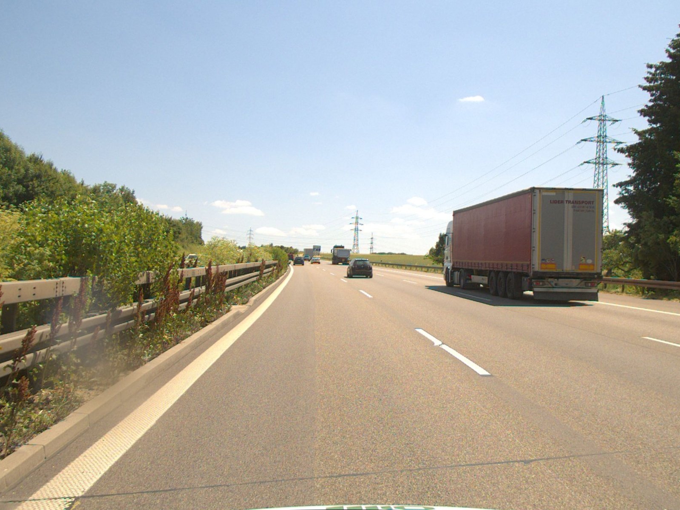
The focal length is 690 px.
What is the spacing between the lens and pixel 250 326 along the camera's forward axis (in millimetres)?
15761

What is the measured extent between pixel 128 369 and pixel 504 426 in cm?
459

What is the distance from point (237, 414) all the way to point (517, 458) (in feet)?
9.05

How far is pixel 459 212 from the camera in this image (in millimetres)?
36335

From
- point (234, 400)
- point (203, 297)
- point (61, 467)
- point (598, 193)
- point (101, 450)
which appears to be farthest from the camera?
point (598, 193)

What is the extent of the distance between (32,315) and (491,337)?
9.37 metres

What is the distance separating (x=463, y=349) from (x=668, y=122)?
32034 mm

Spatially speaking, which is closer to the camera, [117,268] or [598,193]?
[117,268]

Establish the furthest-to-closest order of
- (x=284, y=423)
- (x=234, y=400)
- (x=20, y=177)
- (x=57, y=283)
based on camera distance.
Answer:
(x=20, y=177) > (x=57, y=283) > (x=234, y=400) > (x=284, y=423)

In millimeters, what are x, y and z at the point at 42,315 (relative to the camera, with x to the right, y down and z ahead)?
(-3201, 620, 7409)

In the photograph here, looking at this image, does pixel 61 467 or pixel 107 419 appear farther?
pixel 107 419

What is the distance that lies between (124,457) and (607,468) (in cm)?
371

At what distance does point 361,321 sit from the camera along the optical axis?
17.3 metres

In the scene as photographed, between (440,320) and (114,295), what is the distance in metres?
10.7

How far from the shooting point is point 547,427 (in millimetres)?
6467

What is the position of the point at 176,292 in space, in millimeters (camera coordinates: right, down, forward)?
(-2644, 571, 11116)

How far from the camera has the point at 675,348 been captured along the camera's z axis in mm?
13448

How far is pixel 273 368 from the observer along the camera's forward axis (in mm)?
9656

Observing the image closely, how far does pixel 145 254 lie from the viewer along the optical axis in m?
9.10

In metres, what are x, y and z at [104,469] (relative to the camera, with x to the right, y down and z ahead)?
(-1.71, 1.48, 5.00)

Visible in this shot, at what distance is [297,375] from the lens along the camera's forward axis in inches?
358

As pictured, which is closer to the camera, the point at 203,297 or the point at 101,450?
the point at 101,450

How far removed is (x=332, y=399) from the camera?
25.1 feet
